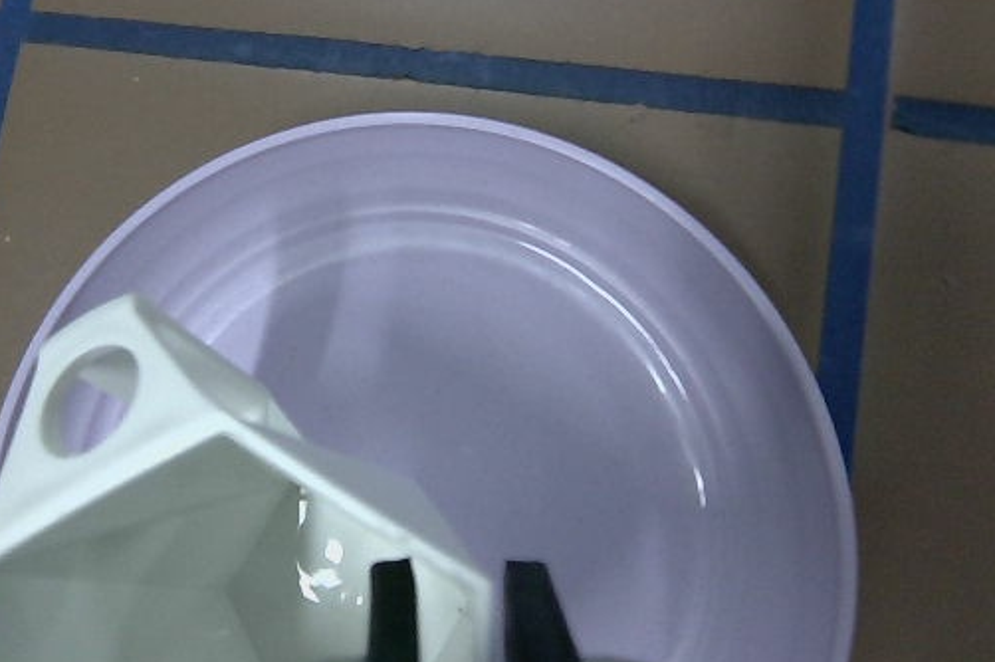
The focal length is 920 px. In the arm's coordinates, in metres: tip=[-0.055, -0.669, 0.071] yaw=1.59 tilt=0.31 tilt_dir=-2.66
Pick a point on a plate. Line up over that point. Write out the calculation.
Plate: pixel (478, 310)
Going straight down, the gripper lands at: (468, 607)
Offset right in the image ≈ 0.000 m
Offset up in the image ≈ 0.060 m
Image right, in the arm's axes = (cos(yaw), sin(yaw)) = (cos(1.59), sin(1.59)) = (-0.019, 1.000)
Image up, in the arm's axes = (-sin(yaw), cos(yaw)) = (-1.000, -0.019)
Move = offset right × image right + offset up × image up = 0.000 × (-0.019, 1.000) + 0.060 × (-1.000, -0.019) = (-0.060, -0.001) m
New position = tip + move = (-0.055, -0.669) + (-0.060, -0.001) = (-0.115, -0.670) m
Distance to move = √((-0.060)² + (-0.001)²) = 0.060 m
Lined up already (within 0.02 m)? 0.060 ≥ 0.02, so no
